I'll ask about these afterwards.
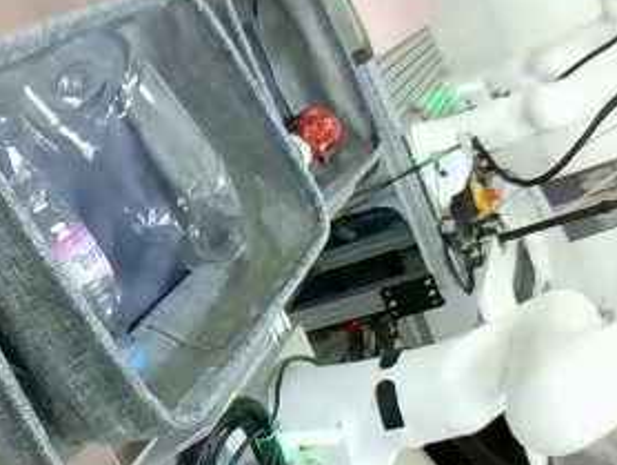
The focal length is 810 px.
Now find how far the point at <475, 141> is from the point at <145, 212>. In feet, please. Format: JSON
{"estimate_ft": 5.2}
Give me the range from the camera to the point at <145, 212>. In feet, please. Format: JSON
{"estimate_ft": 1.9}
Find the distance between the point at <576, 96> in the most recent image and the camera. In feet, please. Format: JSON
{"estimate_ft": 6.2}
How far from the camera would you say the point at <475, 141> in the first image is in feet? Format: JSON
{"estimate_ft": 6.7}
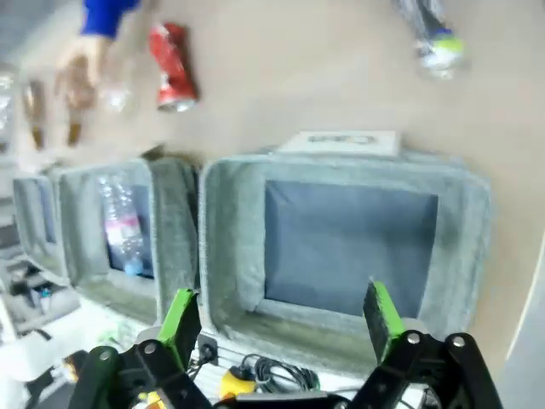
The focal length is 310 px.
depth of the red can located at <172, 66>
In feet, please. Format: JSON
{"estimate_ft": 1.2}
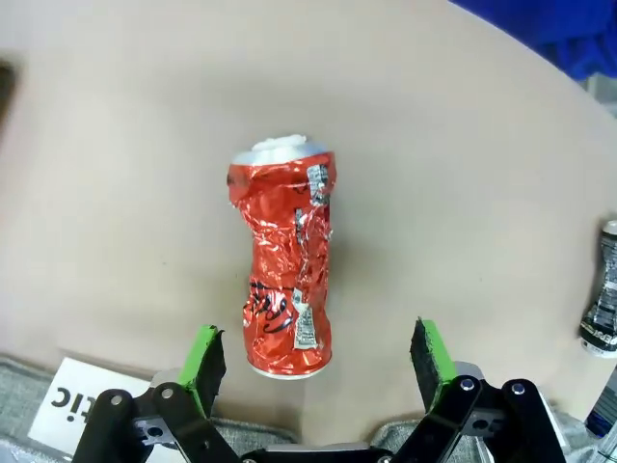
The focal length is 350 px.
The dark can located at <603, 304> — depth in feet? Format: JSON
{"estimate_ft": 0.8}
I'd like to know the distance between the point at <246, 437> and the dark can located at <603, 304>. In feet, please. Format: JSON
{"estimate_ft": 1.1}
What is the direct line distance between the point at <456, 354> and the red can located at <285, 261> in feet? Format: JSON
{"estimate_ft": 0.6}
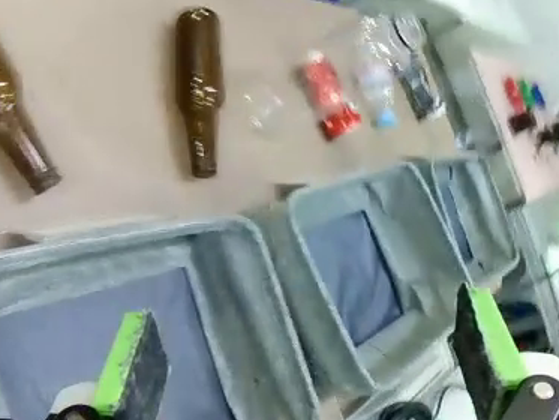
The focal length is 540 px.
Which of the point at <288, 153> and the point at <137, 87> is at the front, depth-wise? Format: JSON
{"estimate": "point at <137, 87>"}
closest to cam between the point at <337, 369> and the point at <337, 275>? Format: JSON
{"estimate": "point at <337, 369>"}
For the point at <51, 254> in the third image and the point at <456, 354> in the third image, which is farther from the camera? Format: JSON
{"estimate": "point at <456, 354> in the third image"}
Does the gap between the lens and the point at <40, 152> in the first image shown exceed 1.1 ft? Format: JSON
{"estimate": true}
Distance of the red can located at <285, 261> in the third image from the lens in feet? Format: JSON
{"estimate_ft": 0.6}
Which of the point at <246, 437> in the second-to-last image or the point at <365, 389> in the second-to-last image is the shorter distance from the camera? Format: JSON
{"estimate": "point at <246, 437> in the second-to-last image"}
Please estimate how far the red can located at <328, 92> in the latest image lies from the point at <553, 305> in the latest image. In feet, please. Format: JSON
{"estimate_ft": 4.9}
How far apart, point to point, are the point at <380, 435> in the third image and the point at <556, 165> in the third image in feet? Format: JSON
{"estimate_ft": 0.9}
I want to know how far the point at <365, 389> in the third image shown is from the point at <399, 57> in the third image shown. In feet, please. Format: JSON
{"estimate_ft": 0.8}
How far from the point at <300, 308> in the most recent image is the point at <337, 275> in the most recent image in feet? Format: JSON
{"estimate_ft": 0.5}
